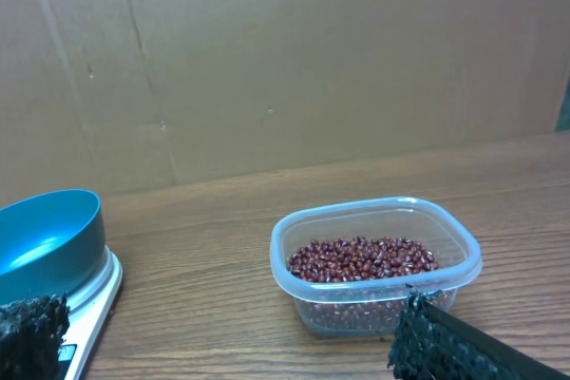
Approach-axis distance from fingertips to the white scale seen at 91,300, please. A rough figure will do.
around 20 cm
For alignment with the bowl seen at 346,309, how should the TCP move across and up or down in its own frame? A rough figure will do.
8 cm to the right, then 12 cm down
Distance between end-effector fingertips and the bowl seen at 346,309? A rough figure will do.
around 19 cm
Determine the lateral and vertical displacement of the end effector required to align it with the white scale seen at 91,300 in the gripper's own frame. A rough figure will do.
15 cm to the left, then 18 cm down
